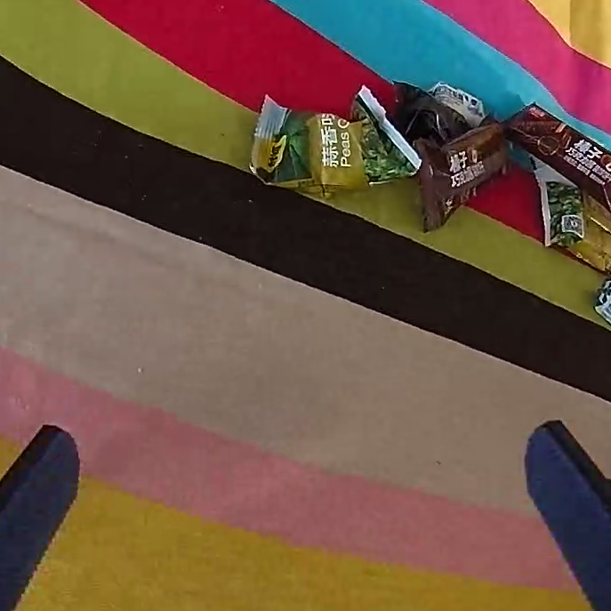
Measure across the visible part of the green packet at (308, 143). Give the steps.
Real size ~ 5.7 cm
Edges: (252, 150), (400, 134)
Apparent size = sqrt((400 - 252)**2 + (150 - 134)**2) = 149 px
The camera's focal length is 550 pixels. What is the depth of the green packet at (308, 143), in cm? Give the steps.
Distance from the camera = focal length * real size / apparent size = 550 * 5.7 / 149 = 21.0 cm
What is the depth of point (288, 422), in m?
0.144
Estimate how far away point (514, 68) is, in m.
0.304
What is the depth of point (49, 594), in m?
0.093
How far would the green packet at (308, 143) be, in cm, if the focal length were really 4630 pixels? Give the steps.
Distance from the camera = focal length * real size / apparent size = 4630 * 5.7 / 149 = 177.1 cm
